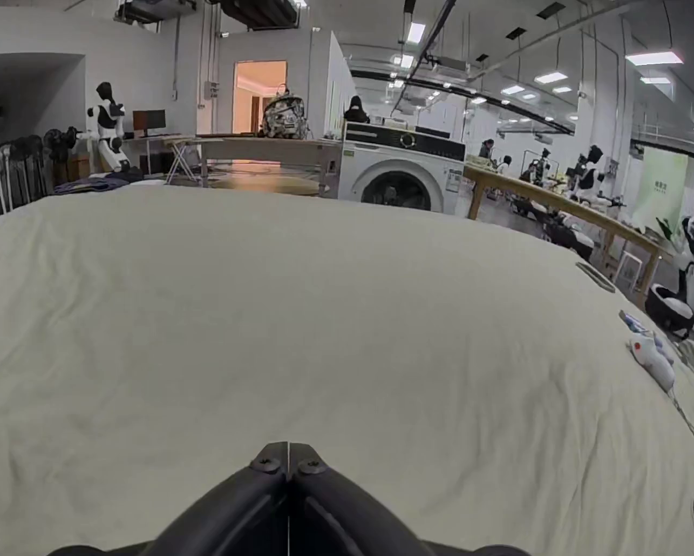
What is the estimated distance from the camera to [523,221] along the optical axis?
5477 mm

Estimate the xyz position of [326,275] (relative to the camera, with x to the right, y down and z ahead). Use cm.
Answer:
(-3.0, -0.3, 45.0)

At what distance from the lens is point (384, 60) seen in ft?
22.687

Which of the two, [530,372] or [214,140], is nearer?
[530,372]

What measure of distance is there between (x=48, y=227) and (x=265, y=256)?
22.43 inches

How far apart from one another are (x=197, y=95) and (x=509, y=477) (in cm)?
666.2

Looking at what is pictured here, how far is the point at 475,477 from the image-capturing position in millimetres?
192

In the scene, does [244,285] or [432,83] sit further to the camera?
[432,83]

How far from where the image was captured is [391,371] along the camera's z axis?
28.9 centimetres

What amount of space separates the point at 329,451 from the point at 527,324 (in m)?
0.366

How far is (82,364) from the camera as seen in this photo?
0.684 feet

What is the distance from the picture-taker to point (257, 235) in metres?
0.573

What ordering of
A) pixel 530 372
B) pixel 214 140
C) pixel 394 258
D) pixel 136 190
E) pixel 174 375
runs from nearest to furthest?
1. pixel 174 375
2. pixel 530 372
3. pixel 394 258
4. pixel 136 190
5. pixel 214 140

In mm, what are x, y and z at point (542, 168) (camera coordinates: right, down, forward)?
(4130, -2317, 5448)

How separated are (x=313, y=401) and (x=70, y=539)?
0.214m

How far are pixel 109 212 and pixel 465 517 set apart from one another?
2.939 ft

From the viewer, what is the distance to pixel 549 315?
0.460 metres

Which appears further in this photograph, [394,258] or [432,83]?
[432,83]

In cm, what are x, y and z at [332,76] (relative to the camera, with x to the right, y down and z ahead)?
(-11.4, -433.0, 576.3)

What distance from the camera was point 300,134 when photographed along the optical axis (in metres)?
1.581

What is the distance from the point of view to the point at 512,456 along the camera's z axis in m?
0.211

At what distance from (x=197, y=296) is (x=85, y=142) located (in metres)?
5.305

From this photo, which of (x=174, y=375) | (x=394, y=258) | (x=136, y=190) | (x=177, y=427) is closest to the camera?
(x=177, y=427)
